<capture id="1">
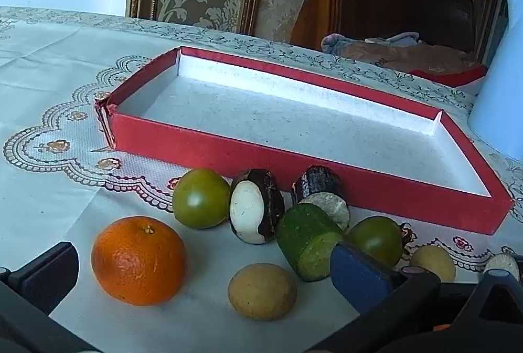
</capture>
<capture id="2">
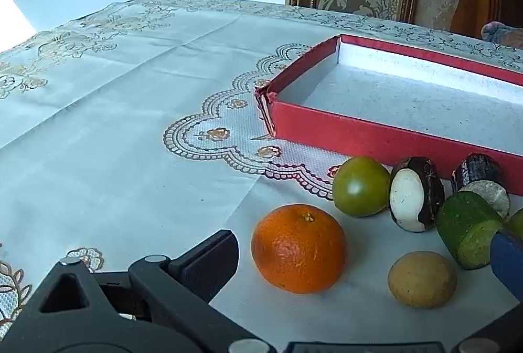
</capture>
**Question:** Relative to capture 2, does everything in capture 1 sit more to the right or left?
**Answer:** left

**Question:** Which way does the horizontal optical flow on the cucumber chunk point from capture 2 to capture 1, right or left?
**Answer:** left

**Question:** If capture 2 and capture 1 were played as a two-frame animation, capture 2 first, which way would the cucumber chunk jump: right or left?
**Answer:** left

